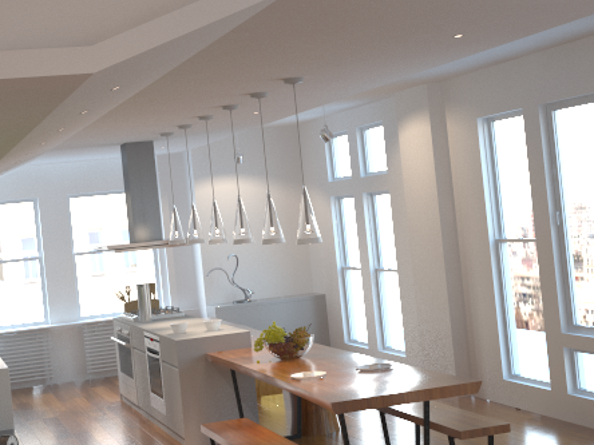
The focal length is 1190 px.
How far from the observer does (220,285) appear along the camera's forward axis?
13655 millimetres

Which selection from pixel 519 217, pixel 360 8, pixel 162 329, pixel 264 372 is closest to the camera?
pixel 360 8

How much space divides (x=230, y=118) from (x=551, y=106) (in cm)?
253

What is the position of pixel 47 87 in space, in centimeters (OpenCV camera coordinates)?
(-88, -47, 412)

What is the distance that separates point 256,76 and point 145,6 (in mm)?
2731

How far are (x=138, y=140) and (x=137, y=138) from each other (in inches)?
15.1

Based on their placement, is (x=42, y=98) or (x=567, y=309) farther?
(x=567, y=309)

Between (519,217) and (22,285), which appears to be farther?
(22,285)

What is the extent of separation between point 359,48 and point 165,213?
8195 millimetres

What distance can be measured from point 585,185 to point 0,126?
179 inches

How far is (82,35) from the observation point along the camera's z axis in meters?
3.98

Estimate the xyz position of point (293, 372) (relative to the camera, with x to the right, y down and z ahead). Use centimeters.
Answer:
(-2, 96, 766)

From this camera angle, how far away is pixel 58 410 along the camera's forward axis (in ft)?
37.8

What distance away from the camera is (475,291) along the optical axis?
10.0 meters

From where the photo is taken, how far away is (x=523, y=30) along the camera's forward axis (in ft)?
19.4

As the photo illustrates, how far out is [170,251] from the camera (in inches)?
549

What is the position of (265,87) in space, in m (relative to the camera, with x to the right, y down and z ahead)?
(-0.20, -0.85, 7.42)

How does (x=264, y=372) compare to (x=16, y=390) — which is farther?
(x=16, y=390)

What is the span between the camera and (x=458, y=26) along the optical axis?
5532 millimetres

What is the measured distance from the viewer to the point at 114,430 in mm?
10140

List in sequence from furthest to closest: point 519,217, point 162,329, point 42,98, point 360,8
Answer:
1. point 162,329
2. point 519,217
3. point 360,8
4. point 42,98

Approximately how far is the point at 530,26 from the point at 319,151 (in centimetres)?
760

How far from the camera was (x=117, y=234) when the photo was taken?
13970mm
